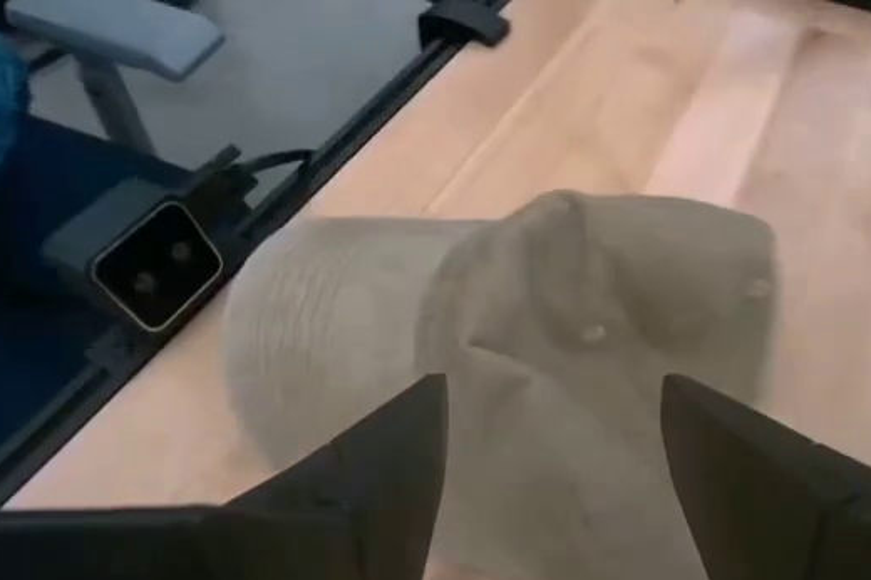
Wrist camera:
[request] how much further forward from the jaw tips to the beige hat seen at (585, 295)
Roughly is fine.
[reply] Looks like 0.09 m.
